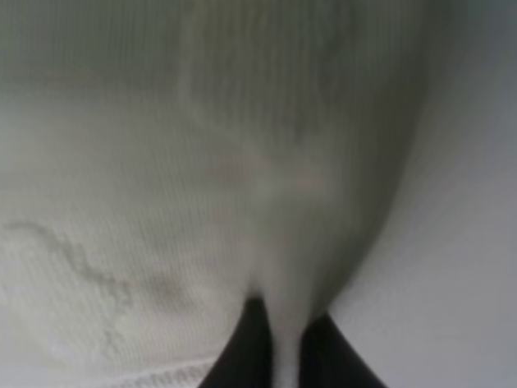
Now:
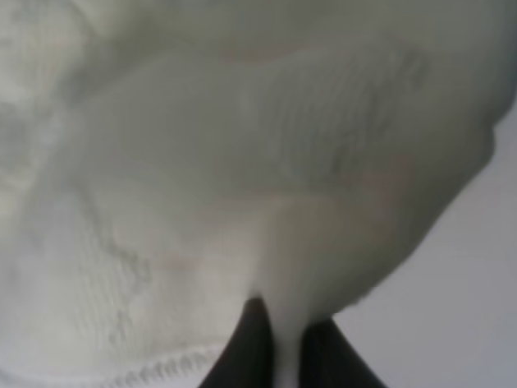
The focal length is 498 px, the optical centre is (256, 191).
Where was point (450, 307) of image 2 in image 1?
[366, 299]
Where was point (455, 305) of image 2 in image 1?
[372, 296]
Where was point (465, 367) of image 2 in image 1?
[400, 365]
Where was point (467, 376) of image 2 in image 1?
[404, 374]
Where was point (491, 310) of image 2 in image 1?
[421, 297]
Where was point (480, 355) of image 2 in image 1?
[416, 350]
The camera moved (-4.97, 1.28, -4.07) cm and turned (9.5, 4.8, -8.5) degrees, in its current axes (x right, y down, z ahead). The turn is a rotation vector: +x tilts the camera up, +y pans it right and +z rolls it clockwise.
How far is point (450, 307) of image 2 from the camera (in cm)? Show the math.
Match in image 1: (366, 299)
Lens distortion: small
Corrected for the turn = (366, 299) rotated by (-9.5, -4.8, 8.5) degrees = (304, 400)
Disparity in x = 304 - 450 = -146 px
Pixels from centre = 304 - 256 = 48 px
Depth = (focal length · move right - pixels from centre · move ahead) / disparity = (498 · (-4.97) - 48 · (-4.07)) / (-146) = (-2475.06 - (-195.36)) / (-146) = -2279.7 / (-146) = 15.6 cm
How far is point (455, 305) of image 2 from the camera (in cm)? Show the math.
Match in image 1: (372, 296)
Lens distortion: small
Corrected for the turn = (372, 296) rotated by (-9.5, -4.8, 8.5) degrees = (310, 398)
Disparity in x = 310 - 455 = -145 px
Pixels from centre = 310 - 256 = 54 px
Depth = (focal length · move right - pixels from centre · move ahead) / disparity = (498 · (-4.97) - 54 · (-4.07)) / (-145) = (-2475.06 - (-219.78)) / (-145) = -2255.28 / (-145) = 15.6 cm
